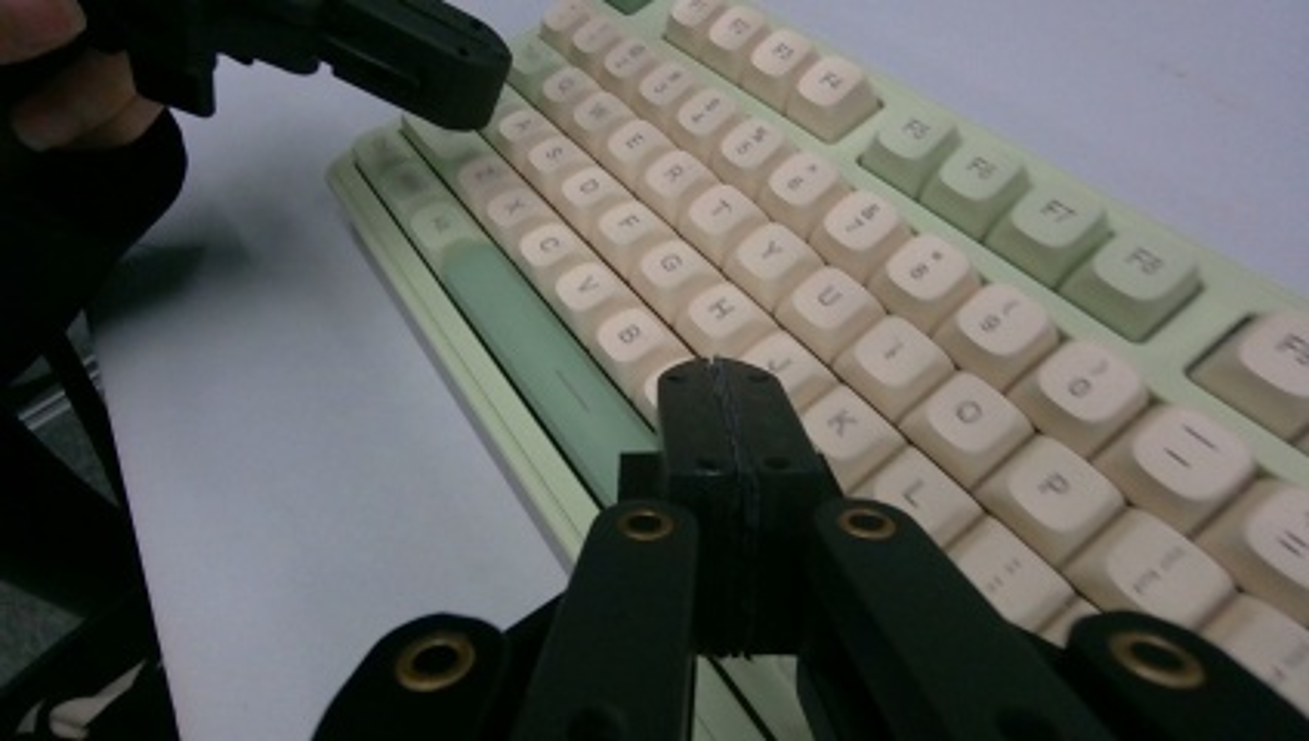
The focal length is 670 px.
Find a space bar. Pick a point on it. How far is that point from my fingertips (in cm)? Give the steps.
Where the fingertips would meet: at (706, 409), depth ≈ 11.2 cm
Space bar: at (594, 424), depth ≈ 14.5 cm
Forward = object depth - fingertip depth = 14.5 - 11.2 = 3.3 cm
Right of the fingertips ≈ -2.2 cm
Down from the fingertips ≈ 0.5 cm
Distance = √(forward² + right² + down²) = √(3.3² + (-2.2)² + 0.5²) = 4.0 cm
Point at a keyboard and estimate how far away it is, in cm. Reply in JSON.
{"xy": [711, 196], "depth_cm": 16.9}
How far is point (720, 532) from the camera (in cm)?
7.5
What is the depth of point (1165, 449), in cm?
11.4
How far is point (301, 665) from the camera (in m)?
0.156
